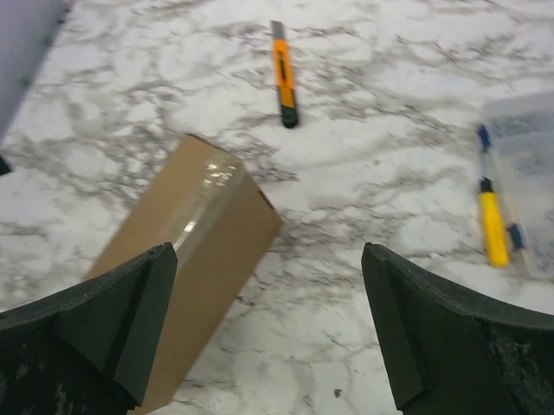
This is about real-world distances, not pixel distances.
Can you estimate how far the spot at column 365, row 45 is from the spot at column 403, row 22?
=> Around 6.6 centimetres.
How far is the spot at column 532, row 58 from me, looking through this camera?
=> Roughly 43.7 centimetres.
please estimate depth for the spot at column 75, row 121
=> That's 57.7 centimetres.
For this image, determine the depth of the spot at column 48, row 101.
=> Maybe 60.8 centimetres.
What depth would a depth sensor at the camera report for the spot at column 331, row 270?
=> 40.7 centimetres from the camera.
Check: the spot at column 293, row 370 nearer than 50 centimetres to camera? Yes or no?
=> yes
Can you estimate how far the spot at column 532, row 58 is from the spot at column 48, row 101?
=> ~77.0 centimetres
